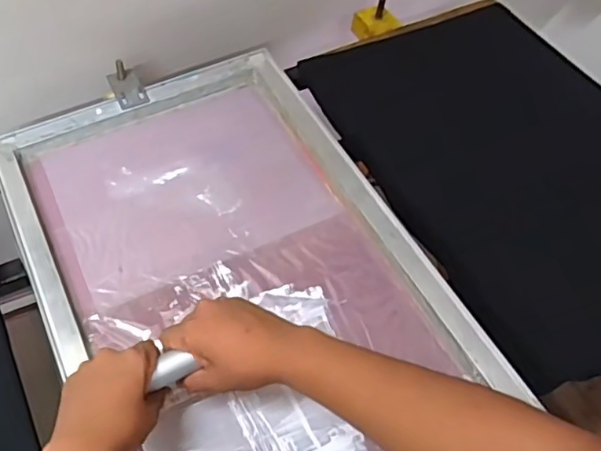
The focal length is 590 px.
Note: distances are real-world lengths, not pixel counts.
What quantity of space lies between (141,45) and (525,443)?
922mm

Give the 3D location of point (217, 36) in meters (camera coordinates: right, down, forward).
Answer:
(-0.170, -0.366, 1.133)

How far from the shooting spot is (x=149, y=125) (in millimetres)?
875

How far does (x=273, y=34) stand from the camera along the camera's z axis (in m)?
1.181

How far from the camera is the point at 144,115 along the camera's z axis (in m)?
0.881

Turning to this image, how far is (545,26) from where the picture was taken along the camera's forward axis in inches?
54.71

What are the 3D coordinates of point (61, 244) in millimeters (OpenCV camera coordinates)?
(-325, 26, 745)

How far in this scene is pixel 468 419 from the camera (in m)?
0.422

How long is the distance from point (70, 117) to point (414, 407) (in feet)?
2.140

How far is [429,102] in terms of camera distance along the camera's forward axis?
97.8cm

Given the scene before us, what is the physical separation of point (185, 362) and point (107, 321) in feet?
0.616

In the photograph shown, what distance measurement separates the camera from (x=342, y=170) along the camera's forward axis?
83.9cm

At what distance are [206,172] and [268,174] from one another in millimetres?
89

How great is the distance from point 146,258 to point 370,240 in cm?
29.7

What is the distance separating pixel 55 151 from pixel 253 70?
0.335 metres

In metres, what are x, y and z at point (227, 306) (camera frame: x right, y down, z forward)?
(-0.075, 0.079, 0.563)

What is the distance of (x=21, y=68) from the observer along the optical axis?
0.974 metres

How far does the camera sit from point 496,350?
0.712m
